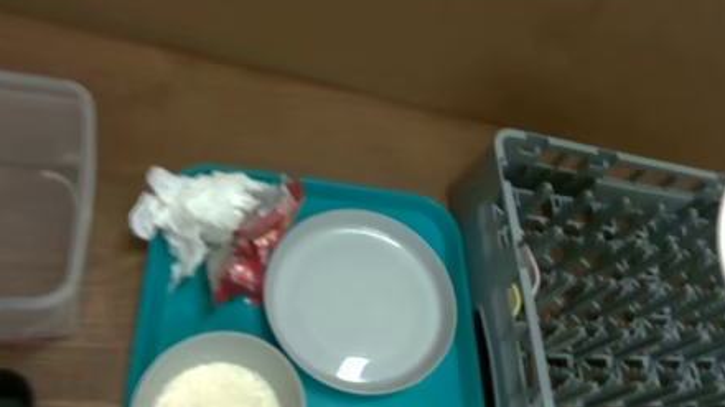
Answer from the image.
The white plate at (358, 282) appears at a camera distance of 53 cm.
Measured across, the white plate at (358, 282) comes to 18 cm.
